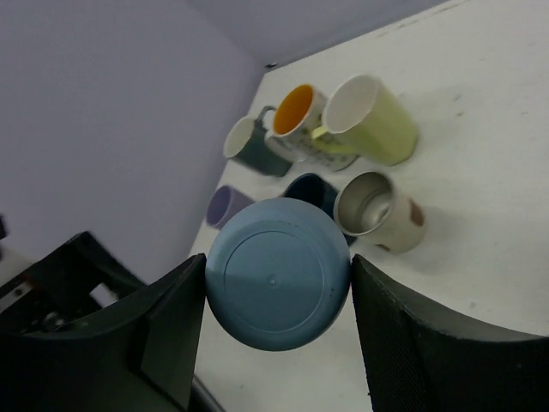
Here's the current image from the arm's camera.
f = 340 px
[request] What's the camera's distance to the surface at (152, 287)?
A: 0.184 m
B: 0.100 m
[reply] B
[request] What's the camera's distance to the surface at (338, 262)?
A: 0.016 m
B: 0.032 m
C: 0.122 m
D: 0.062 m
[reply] C
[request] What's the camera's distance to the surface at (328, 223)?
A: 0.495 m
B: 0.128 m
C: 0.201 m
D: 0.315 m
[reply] B
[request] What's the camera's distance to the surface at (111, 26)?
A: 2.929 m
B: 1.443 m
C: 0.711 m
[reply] C
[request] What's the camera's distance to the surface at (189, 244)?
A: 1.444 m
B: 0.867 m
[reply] B
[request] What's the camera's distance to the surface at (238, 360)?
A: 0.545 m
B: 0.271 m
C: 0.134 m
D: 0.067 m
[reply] A
